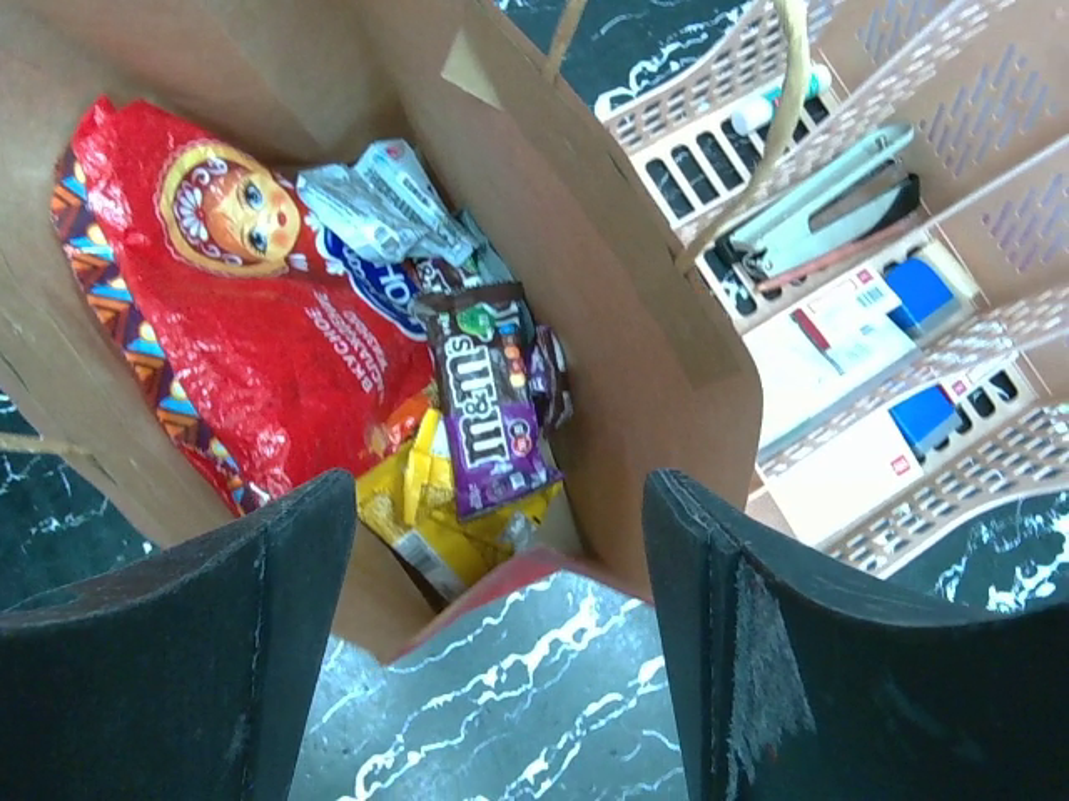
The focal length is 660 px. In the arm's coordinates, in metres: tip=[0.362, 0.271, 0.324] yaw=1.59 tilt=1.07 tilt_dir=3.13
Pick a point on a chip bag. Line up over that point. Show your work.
Chip bag: at (291, 337)
Spot straight below the gripper: (481, 512)
Error right in the picture ≈ -0.088 m
Error up in the picture ≈ 0.075 m
Picture right, in the arm's axes = (cos(yaw), sin(yaw)) = (cos(1.59), sin(1.59)) = (-0.019, 1.000)
Picture up, in the arm's axes = (-sin(yaw), cos(yaw)) = (-1.000, -0.019)
Move = error right × picture right + error up × picture up = -0.088 × (-0.019, 1.000) + 0.075 × (-1.000, -0.019) = (-0.073, -0.089) m
Target = tip + move = (0.362, 0.271) + (-0.073, -0.089) = (0.289, 0.182) m
Length of the move = √((-0.073)² + (-0.089)²) = 0.115 m
Already lined up (within 0.02 m)? 0.115 ≥ 0.02, so no
